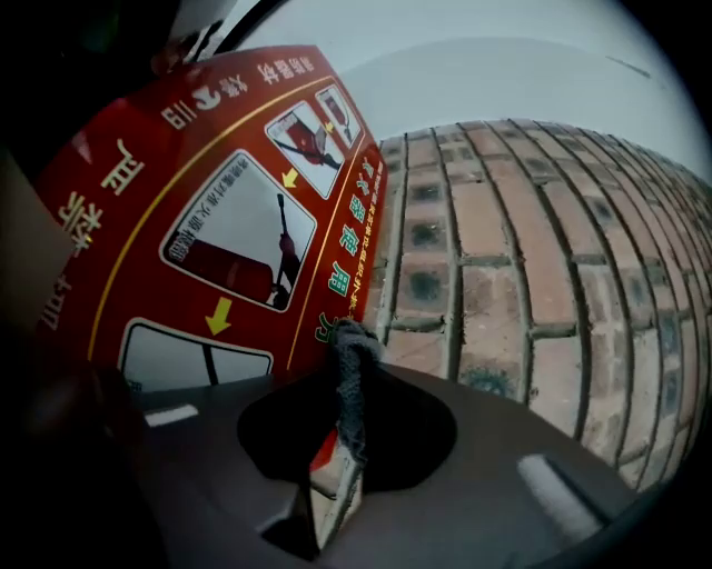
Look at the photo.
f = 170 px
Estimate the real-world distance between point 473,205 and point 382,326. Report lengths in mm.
Approx. 173 millimetres.
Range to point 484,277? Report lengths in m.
Approx. 0.13 metres.
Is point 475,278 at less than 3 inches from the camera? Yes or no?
No.
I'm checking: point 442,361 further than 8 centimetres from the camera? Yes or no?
Yes.
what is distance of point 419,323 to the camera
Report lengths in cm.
Approx. 14 centimetres.
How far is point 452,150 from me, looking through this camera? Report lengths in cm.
Approx. 22 centimetres.
